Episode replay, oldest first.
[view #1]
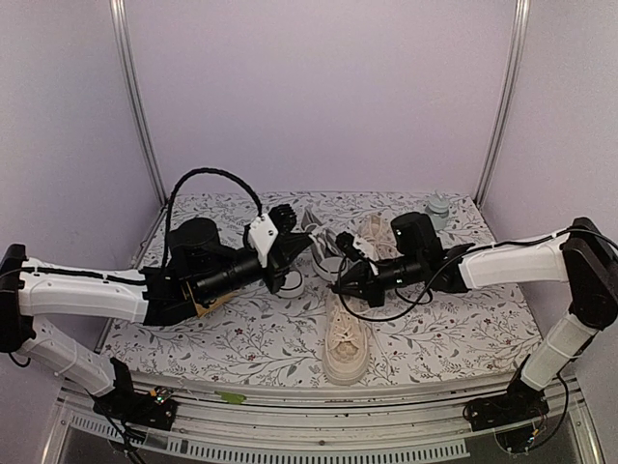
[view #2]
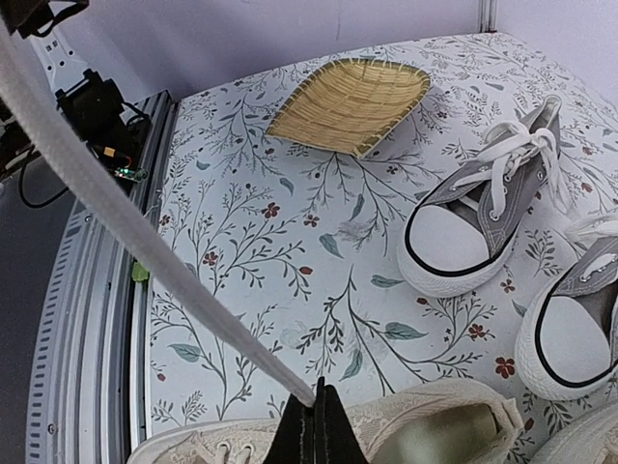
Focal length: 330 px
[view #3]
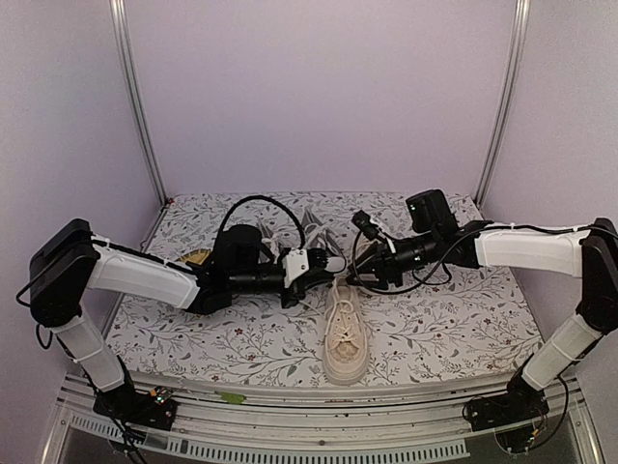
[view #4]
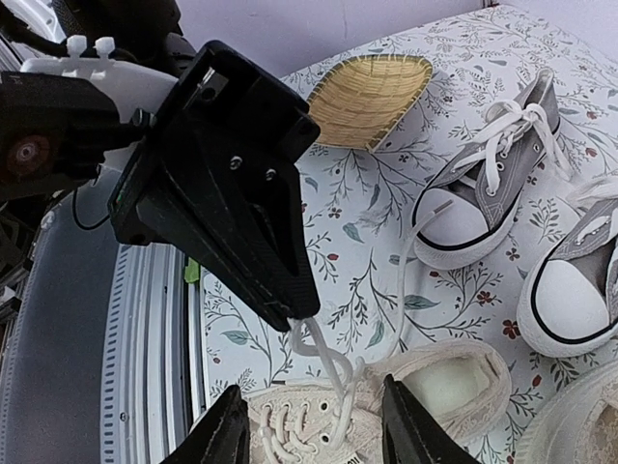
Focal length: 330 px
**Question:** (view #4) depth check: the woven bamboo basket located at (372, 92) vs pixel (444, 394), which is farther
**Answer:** The woven bamboo basket located at (372, 92)

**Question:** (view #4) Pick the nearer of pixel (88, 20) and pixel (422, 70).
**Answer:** Pixel (88, 20)

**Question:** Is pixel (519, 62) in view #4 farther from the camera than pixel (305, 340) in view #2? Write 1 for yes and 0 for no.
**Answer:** 1

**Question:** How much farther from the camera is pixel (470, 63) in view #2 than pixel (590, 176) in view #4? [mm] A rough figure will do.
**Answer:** 206mm

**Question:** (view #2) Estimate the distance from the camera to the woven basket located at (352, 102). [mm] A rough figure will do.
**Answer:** 419mm

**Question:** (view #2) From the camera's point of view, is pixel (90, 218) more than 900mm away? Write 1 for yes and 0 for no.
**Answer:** 0

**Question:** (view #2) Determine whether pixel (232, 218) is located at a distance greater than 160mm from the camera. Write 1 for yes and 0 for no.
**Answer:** 1

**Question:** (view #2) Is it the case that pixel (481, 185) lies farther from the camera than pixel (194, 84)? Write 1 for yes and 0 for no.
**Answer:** 0

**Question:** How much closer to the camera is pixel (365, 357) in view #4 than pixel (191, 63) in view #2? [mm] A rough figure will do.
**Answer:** 321mm

